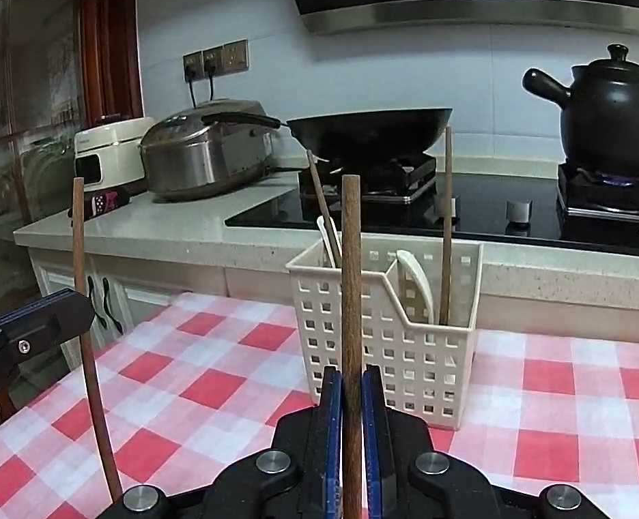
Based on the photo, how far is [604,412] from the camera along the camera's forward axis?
0.307 metres

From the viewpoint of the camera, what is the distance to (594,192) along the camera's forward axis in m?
0.539

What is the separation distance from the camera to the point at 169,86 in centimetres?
127.7

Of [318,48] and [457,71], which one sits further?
[318,48]

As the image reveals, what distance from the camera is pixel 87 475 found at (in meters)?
0.305

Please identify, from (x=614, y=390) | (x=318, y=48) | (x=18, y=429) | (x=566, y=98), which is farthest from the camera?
(x=318, y=48)

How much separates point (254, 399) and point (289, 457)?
34.6 cm

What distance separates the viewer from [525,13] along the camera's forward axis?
708 millimetres

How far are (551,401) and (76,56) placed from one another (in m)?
1.646

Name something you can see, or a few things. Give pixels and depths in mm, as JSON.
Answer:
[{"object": "basket", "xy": [414, 345], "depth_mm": 311}]

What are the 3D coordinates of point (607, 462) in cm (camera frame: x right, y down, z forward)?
(23.1, 16.4, 25.3)

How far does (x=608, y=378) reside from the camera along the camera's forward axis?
0.350m

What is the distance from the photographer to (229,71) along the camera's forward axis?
1.158 metres

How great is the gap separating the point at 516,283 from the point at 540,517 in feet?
1.320

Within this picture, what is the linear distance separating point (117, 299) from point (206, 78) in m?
0.750

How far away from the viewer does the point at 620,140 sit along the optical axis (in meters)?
0.497

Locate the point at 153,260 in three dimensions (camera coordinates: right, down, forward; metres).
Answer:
(-0.282, -0.001, 0.679)
